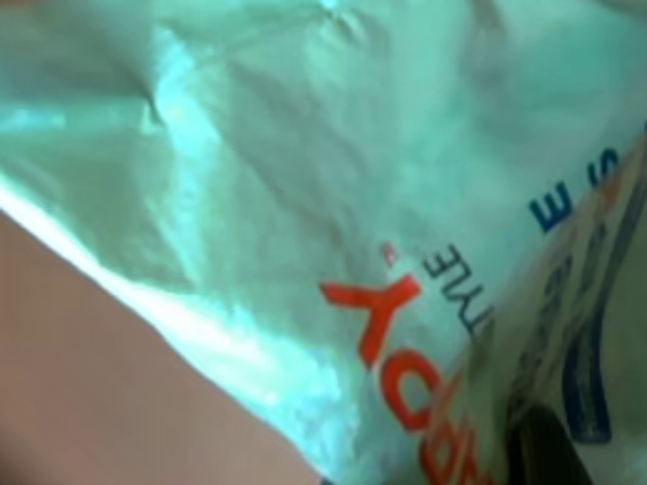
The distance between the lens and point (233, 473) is 26.5 cm.
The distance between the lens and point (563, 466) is 7.7 cm.
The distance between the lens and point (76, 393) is 30.0 cm.
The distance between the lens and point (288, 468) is 24.6 cm.
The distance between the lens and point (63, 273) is 26.7 cm.
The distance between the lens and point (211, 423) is 25.9 cm.
